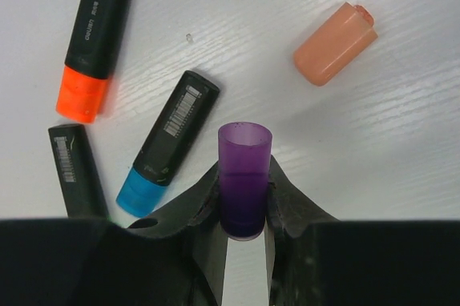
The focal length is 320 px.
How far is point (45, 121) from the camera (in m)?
0.220
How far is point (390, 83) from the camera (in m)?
0.175
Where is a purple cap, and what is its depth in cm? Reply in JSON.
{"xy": [244, 156], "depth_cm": 9.9}
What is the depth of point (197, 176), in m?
0.212
